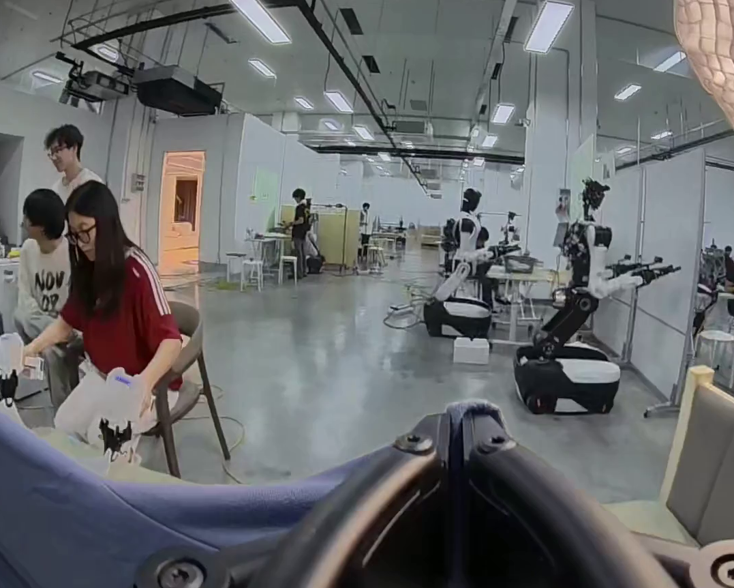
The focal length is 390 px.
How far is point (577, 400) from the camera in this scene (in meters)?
2.139

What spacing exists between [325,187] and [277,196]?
958mm

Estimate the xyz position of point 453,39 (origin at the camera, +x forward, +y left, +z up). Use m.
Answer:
(5.824, -1.343, 4.547)

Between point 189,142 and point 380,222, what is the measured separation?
4094mm

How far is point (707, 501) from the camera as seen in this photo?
0.553 m

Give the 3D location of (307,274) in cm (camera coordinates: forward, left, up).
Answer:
(727.0, 111.8, 34.6)

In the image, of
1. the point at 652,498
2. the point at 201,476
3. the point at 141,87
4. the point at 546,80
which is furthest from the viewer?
the point at 141,87

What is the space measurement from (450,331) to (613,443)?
7.208 ft

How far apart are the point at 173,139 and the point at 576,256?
24.522 ft

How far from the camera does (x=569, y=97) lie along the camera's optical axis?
4.809 meters

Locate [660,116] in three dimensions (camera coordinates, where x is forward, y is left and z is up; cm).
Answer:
(555.6, -569.1, 350.7)

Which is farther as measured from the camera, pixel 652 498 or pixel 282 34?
pixel 282 34

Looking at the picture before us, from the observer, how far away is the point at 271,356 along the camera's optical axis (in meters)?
3.404

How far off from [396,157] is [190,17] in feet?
14.720

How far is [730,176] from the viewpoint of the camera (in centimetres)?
513.7

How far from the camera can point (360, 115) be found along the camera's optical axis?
7401 mm

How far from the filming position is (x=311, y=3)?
3.784m

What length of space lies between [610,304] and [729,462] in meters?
3.203

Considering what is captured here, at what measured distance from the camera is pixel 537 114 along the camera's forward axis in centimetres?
506.1

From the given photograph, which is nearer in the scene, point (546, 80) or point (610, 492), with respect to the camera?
point (610, 492)

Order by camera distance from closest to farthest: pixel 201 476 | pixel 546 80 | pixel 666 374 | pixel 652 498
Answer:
pixel 652 498
pixel 201 476
pixel 666 374
pixel 546 80

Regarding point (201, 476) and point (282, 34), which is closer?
point (201, 476)

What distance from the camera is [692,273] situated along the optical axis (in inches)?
71.16
